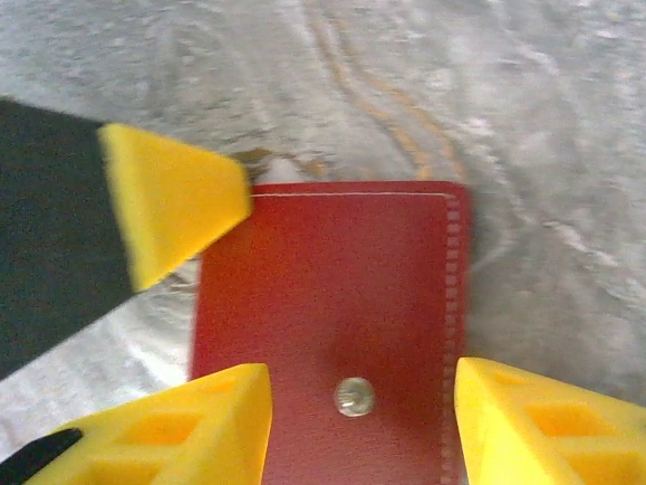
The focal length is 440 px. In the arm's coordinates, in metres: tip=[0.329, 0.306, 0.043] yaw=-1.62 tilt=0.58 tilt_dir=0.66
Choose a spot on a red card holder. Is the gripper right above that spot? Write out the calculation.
Red card holder: at (338, 284)
Going straight down, the gripper lands at: (385, 362)
Gap right in the image ≈ -0.013 m
Gap up in the image ≈ 0.018 m
Image right, in the arm's axes = (cos(yaw), sin(yaw)) = (cos(-1.62), sin(-1.62)) = (-0.049, -0.999)
Image up, in the arm's axes = (-sin(yaw), cos(yaw)) = (0.999, -0.049)
Move = gap right × image right + gap up × image up = -0.013 × (-0.049, -0.999) + 0.018 × (0.999, -0.049) = (0.019, 0.012) m
New position = tip + move = (0.329, 0.306) + (0.019, 0.012) = (0.348, 0.318) m
Length of the move = √(0.019² + 0.012²) = 0.022 m
Lined up (within 0.02 m)? 0.022 ≥ 0.02, so no
